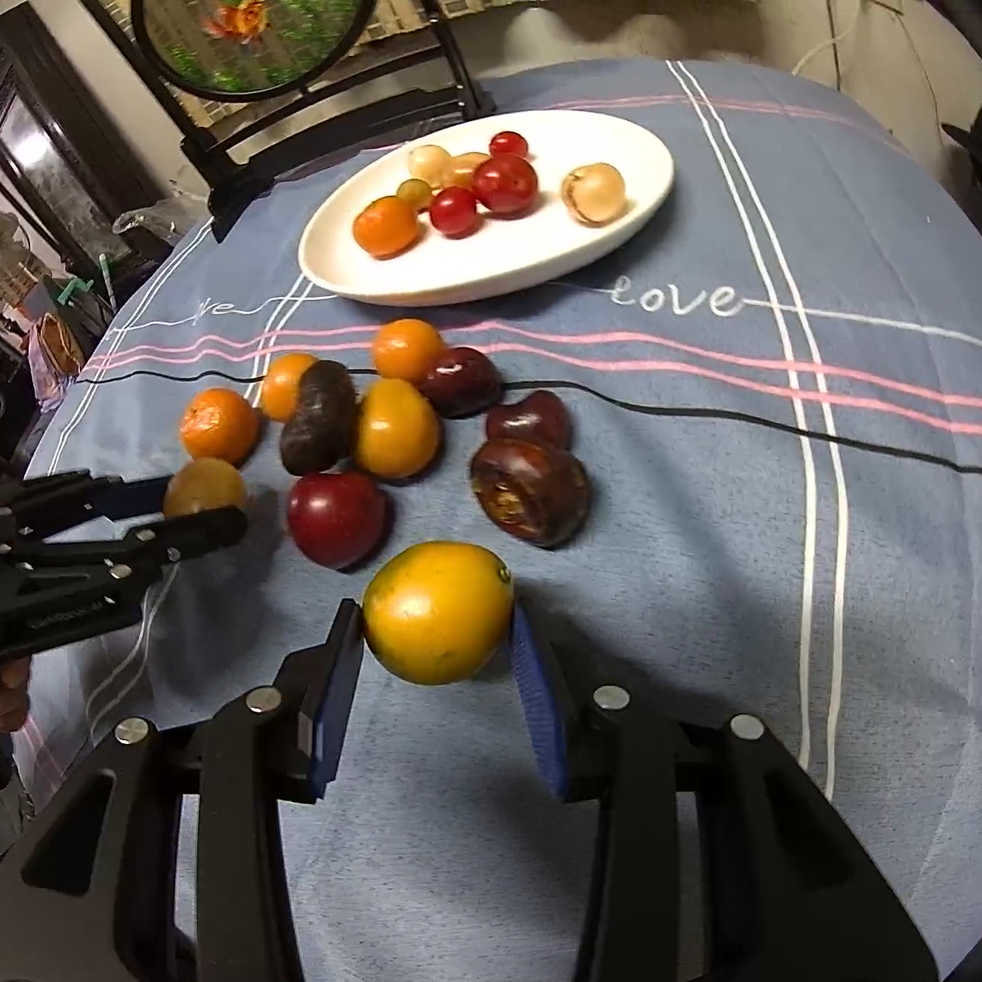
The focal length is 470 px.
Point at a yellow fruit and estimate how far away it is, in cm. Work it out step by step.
Position in the image: (439, 605)
Opposite edges: (363, 613), (511, 613)
Size in pixels = 511 - 363 = 148 px
Real size ≈ 3.7 cm
Depth = focal length × real size / size in pixels = 470 × 3.7 / 148 = 11.8 cm
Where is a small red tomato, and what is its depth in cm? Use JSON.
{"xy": [506, 182], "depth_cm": 23.3}
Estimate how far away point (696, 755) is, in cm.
6.3
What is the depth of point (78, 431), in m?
0.380
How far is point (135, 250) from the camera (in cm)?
122.9
